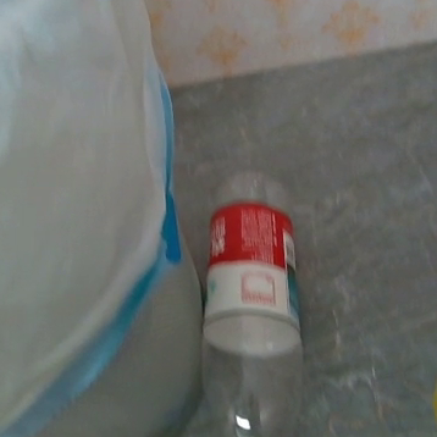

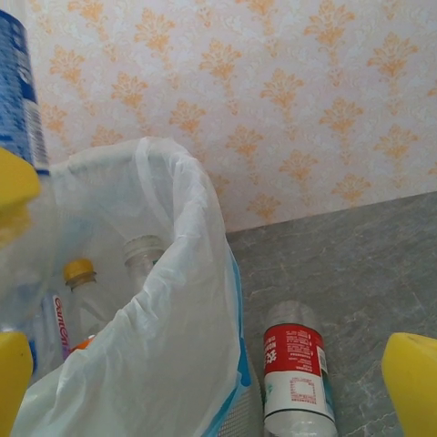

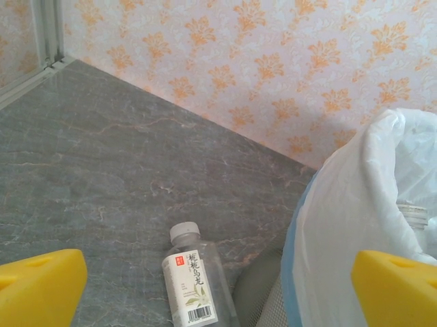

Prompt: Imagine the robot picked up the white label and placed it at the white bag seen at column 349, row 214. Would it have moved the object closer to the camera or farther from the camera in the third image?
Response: Closer.

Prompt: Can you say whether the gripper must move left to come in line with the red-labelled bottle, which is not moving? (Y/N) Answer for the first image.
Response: N.

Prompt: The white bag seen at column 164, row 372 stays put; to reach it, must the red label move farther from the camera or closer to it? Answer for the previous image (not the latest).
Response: Closer.

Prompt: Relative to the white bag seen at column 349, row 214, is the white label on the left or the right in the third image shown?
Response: Left.

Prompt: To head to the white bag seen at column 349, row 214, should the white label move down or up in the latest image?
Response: Up.

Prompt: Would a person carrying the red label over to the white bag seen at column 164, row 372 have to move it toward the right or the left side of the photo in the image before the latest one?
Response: Left.

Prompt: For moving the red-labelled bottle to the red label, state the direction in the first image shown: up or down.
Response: Up.

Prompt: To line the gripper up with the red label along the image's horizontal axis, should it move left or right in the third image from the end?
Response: Right.

